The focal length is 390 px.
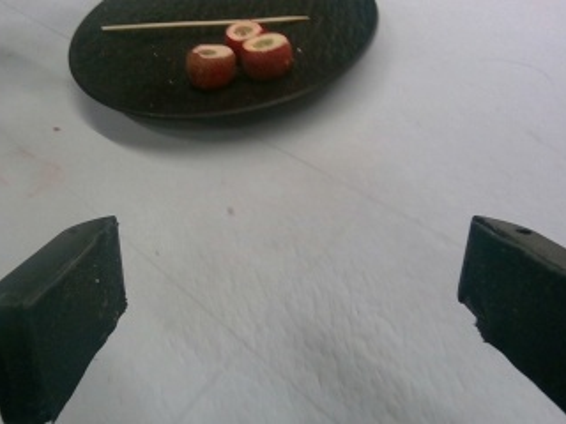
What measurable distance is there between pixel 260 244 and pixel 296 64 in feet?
0.403

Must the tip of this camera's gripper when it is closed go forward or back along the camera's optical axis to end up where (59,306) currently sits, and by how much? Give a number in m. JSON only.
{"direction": "back", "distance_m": 0.048}

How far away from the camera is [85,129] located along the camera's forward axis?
23.5cm

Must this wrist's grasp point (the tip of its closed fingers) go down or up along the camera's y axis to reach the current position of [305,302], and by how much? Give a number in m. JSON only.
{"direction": "down", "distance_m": 0.032}

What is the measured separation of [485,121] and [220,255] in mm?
164

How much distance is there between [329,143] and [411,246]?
74 mm

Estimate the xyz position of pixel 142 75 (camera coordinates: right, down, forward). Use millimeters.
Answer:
(-92, -90, 245)

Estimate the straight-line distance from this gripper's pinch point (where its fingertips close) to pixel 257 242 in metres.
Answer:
0.070

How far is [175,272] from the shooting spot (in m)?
0.174

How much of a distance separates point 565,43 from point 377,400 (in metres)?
0.260

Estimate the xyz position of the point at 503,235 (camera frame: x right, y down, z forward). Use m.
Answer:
(0.046, 0.005, 0.084)

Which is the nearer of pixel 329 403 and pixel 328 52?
pixel 329 403

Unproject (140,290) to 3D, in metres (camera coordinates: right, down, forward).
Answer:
(-0.064, 0.036, 0.169)

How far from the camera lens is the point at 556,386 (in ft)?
0.240

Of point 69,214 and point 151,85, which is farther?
point 151,85

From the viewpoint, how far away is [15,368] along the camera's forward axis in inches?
2.31

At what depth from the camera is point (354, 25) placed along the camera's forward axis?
0.813 ft

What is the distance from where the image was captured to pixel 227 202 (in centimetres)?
19.6

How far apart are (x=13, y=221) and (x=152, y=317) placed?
0.103 metres

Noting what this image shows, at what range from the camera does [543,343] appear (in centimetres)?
7.5

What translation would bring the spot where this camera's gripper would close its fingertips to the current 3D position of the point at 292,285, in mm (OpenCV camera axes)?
(3, 26, 55)

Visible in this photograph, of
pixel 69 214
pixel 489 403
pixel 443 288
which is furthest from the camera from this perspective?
pixel 69 214

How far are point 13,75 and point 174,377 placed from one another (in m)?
0.270

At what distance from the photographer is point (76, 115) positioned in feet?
0.802

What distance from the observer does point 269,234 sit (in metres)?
0.184

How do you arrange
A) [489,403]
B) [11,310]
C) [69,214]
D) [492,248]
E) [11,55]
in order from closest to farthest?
[11,310], [492,248], [489,403], [69,214], [11,55]

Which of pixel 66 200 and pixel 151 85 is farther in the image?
pixel 151 85
